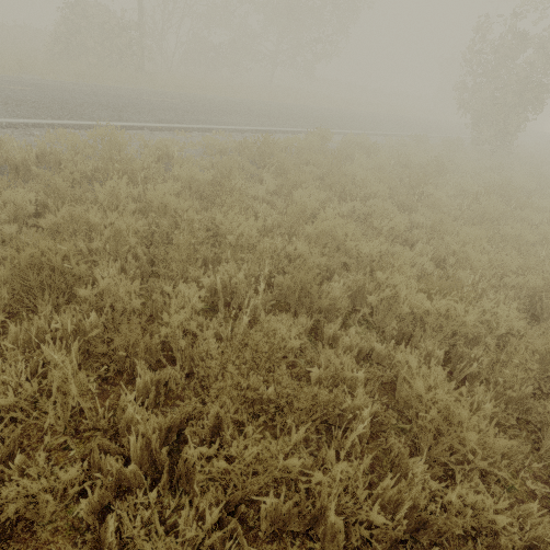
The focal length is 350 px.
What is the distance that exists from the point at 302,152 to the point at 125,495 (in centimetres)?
846

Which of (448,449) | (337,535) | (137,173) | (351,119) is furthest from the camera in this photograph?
(351,119)

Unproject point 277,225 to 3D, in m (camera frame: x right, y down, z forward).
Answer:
(0.03, -0.76, 5.27)

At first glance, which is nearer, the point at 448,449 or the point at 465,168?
the point at 448,449

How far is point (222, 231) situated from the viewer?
450 cm

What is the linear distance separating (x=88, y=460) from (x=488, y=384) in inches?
132

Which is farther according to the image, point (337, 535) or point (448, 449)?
point (448, 449)

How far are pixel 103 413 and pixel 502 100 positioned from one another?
18869 mm

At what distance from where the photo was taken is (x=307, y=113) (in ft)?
56.2

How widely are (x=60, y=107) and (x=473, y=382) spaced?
10661mm

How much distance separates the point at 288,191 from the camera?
21.8 feet

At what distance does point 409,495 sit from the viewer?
84.5 inches

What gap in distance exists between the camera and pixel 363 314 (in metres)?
3.95

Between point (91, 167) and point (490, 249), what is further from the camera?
point (490, 249)

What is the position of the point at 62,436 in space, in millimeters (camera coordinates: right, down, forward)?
(-1437, 1089, 2328)

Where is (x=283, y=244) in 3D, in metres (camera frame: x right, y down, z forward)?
(0.10, -0.41, 4.74)

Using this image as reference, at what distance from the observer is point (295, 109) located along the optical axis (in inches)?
704

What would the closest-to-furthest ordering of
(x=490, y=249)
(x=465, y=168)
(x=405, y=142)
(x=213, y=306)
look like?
(x=213, y=306)
(x=490, y=249)
(x=465, y=168)
(x=405, y=142)

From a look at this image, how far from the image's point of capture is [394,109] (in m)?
32.8

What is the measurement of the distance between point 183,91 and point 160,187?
51.1 feet

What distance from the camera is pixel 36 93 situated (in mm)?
9572

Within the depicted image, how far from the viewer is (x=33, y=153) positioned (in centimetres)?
520
